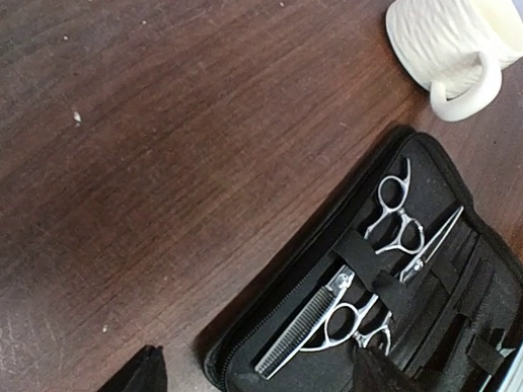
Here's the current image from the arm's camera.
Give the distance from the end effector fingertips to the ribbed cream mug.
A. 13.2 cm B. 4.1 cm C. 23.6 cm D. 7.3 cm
C
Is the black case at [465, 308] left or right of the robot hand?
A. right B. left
A
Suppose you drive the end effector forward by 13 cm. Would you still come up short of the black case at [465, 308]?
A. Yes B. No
B
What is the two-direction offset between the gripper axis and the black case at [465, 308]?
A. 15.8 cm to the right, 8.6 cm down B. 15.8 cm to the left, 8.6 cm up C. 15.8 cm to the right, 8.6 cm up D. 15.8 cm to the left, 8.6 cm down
A
